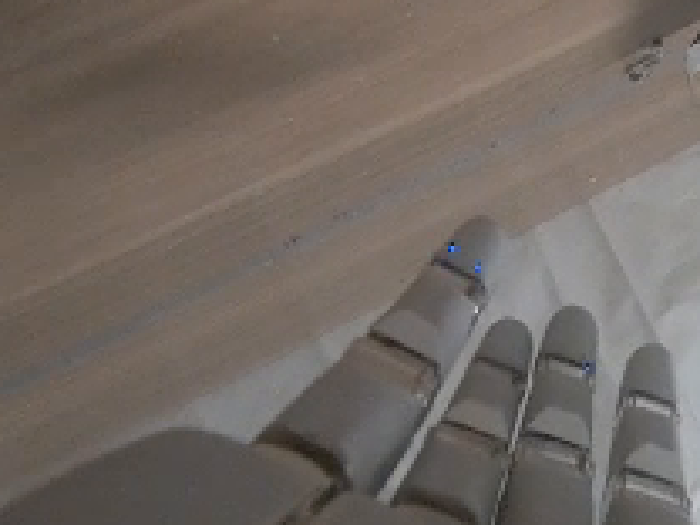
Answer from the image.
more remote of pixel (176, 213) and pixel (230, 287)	Pixel (230, 287).
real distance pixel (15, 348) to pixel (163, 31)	19.7 cm.
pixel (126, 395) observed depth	52.9 cm.
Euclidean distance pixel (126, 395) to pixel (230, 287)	15.3 cm.
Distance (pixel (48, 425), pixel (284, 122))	31.6 cm.
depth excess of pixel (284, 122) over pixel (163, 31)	6.7 cm.
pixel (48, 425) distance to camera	51.2 cm.
